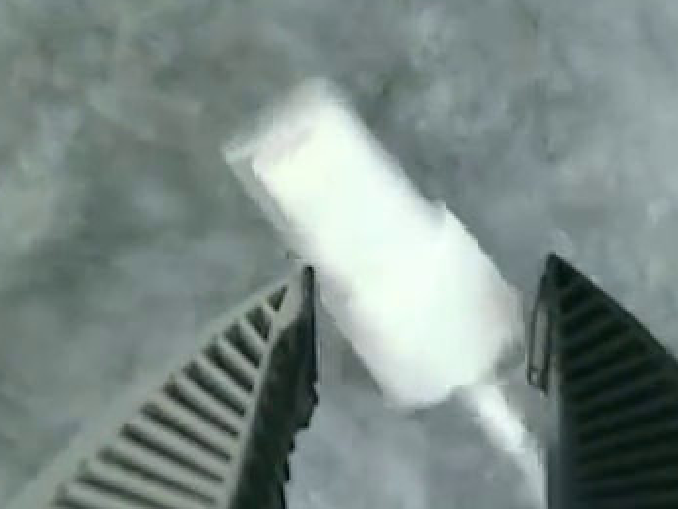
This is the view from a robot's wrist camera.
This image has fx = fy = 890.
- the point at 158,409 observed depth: 4.1 inches.
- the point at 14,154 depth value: 4.4 inches.
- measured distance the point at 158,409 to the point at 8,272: 1.1 inches.
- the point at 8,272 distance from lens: 4.5 inches.
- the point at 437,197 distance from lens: 4.9 inches.
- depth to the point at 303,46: 4.5 inches.
